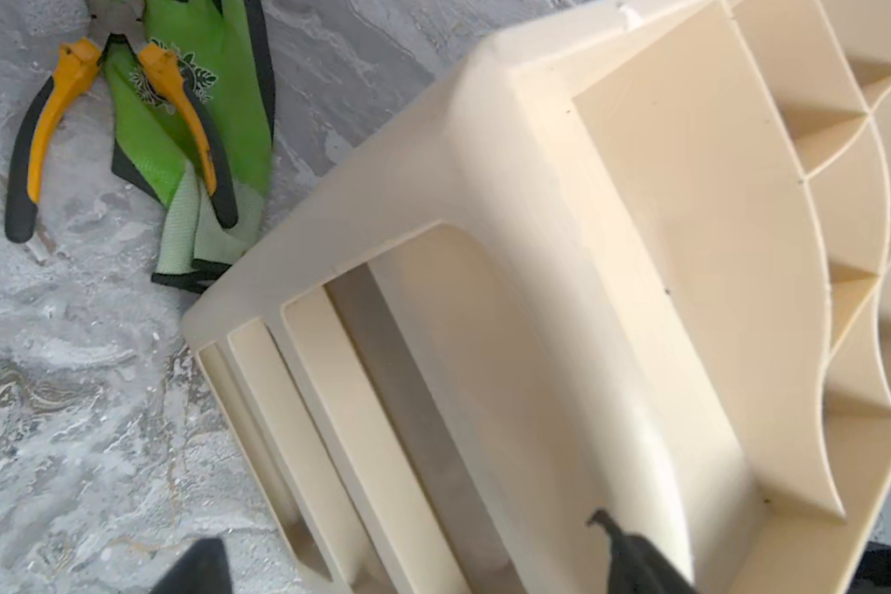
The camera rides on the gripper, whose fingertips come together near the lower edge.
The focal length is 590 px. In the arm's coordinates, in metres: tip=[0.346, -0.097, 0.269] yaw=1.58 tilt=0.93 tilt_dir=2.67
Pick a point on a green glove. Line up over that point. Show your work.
Green glove: pixel (188, 63)
Spot straight below the gripper: (169, 487)
Error right in the picture ≈ -0.018 m (measured parallel to the ground, though from here the point appears right of the landing spot)
Error up in the picture ≈ 0.223 m
Picture right, in the arm's axes = (cos(yaw), sin(yaw)) = (cos(1.58), sin(1.58)) = (-0.009, 1.000)
Picture up, in the arm's axes = (-sin(yaw), cos(yaw)) = (-1.000, -0.009)
Move = error right × picture right + error up × picture up = -0.018 × (-0.009, 1.000) + 0.223 × (-1.000, -0.009) = (-0.223, -0.020) m
New position = tip + move = (0.346, -0.097) + (-0.223, -0.020) = (0.123, -0.117) m
Distance to move = √((-0.223)² + (-0.020)²) = 0.224 m
Lined up to begin with (within 0.02 m)? 0.224 ≥ 0.02, so no
